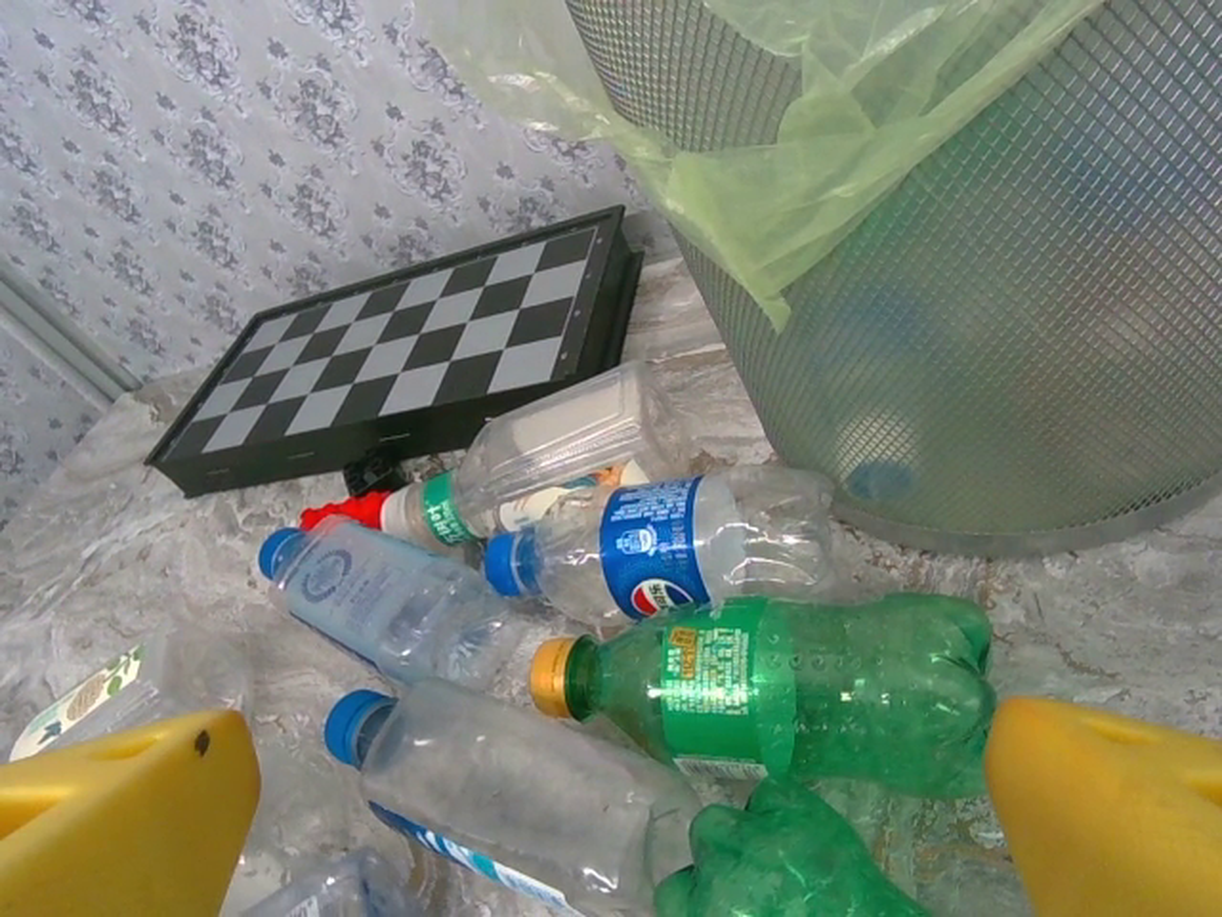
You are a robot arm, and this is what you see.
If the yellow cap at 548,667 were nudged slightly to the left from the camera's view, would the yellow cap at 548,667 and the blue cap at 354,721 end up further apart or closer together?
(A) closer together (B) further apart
(A) closer together
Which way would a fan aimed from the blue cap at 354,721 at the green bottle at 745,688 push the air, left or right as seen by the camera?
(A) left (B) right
(B) right
